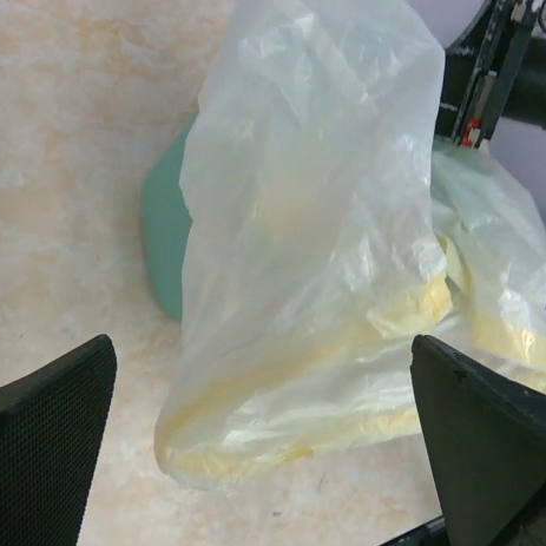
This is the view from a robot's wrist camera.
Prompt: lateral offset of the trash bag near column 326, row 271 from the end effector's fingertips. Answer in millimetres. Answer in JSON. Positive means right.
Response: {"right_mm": 24}

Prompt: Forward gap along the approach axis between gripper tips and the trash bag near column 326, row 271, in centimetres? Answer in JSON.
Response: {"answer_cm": 4.7}

